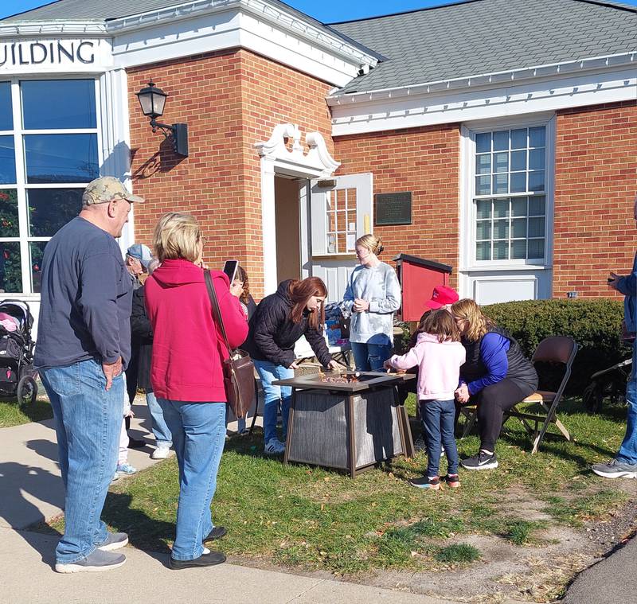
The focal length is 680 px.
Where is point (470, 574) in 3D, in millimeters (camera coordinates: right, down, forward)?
(811, 1448, 3600)

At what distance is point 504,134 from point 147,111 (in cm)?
526

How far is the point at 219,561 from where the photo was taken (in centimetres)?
377

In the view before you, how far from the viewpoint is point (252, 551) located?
397 centimetres

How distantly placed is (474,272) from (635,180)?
8.42ft

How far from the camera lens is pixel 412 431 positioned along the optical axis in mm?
6578

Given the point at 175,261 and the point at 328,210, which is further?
the point at 328,210

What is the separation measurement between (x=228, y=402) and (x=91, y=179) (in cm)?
743

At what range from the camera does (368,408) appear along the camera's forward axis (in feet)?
17.8

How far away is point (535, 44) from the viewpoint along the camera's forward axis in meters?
10.7

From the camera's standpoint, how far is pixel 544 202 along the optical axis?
1014 centimetres

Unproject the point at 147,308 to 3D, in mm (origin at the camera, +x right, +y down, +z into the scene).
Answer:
(-953, 36, 3777)

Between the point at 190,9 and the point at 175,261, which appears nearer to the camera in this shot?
the point at 175,261

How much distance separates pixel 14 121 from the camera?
10227 millimetres

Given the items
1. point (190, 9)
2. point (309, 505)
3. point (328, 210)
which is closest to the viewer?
point (309, 505)

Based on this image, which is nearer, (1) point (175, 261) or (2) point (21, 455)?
(1) point (175, 261)

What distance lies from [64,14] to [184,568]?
1130 cm

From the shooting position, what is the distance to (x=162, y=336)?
368 centimetres

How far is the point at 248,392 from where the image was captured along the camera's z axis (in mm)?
3750

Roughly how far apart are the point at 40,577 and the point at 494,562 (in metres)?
2.50

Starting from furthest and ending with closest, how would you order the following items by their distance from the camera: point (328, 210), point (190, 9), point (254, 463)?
point (328, 210) > point (190, 9) > point (254, 463)

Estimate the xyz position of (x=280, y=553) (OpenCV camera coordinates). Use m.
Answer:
(-0.22, 1.46, 3.93)

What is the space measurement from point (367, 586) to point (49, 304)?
7.32 feet
